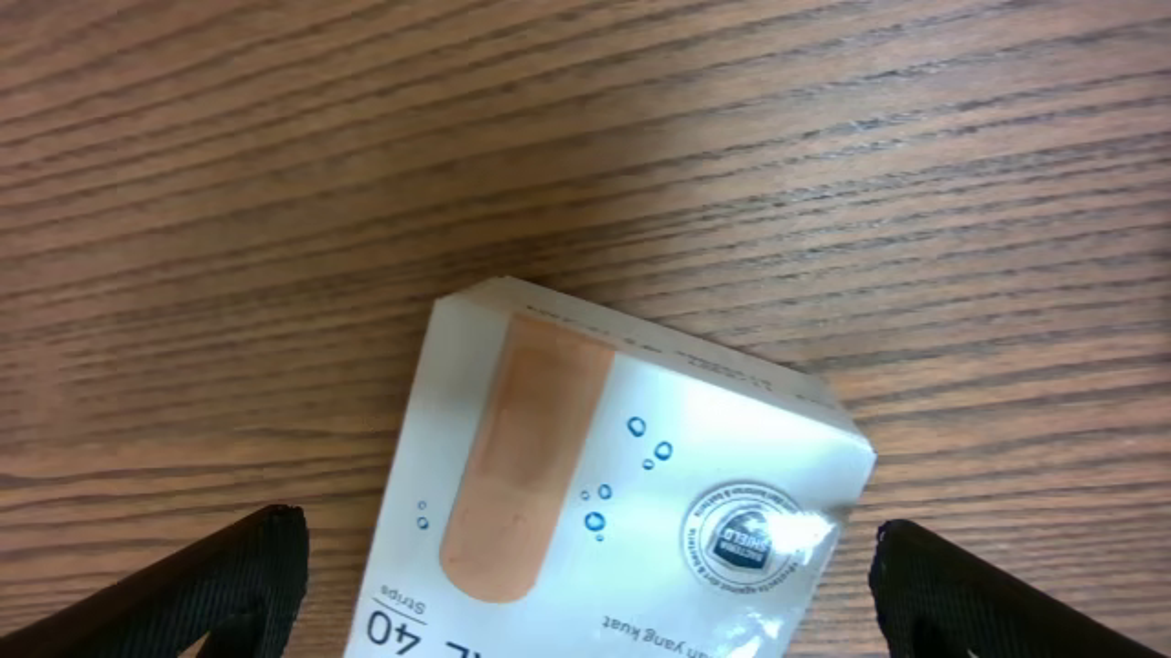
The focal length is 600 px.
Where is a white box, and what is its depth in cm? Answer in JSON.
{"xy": [628, 532], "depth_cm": 10.8}
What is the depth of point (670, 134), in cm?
12.7
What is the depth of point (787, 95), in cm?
12.2
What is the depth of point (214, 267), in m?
0.147
